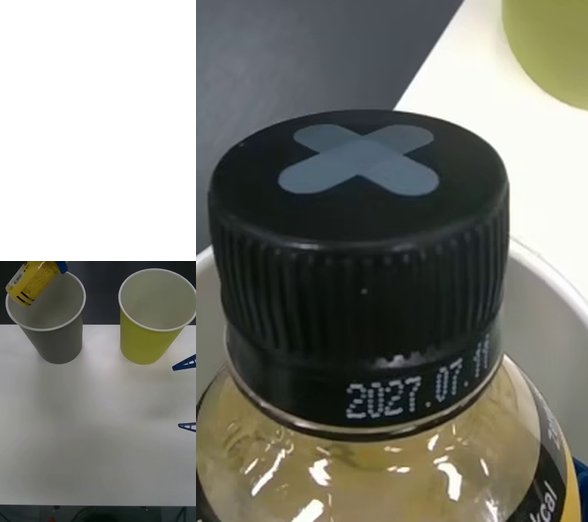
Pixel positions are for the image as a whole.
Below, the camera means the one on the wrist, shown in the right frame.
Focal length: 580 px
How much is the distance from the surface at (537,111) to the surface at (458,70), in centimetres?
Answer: 6.5 centimetres
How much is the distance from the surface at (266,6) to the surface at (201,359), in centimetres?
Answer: 89.1 centimetres
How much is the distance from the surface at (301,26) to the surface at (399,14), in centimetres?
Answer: 17.1 centimetres
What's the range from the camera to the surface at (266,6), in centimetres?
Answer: 100.9 centimetres
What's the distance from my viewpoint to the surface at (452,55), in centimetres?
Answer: 42.3 centimetres
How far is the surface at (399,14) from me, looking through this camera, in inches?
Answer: 38.4 inches
